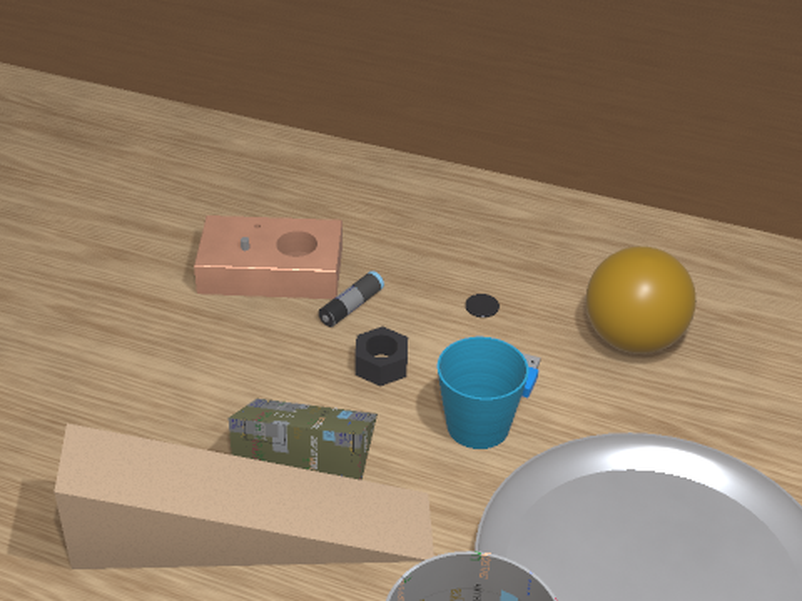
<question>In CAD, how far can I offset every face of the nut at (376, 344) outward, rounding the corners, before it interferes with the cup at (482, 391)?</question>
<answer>3.7 centimetres</answer>
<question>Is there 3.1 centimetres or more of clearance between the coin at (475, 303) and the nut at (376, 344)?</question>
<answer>Yes</answer>
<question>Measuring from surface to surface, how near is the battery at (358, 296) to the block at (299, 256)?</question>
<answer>0.5 centimetres</answer>
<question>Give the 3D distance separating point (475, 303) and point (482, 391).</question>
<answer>9.1 centimetres</answer>
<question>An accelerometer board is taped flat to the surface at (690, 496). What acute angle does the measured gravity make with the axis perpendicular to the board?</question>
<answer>0 deg</answer>
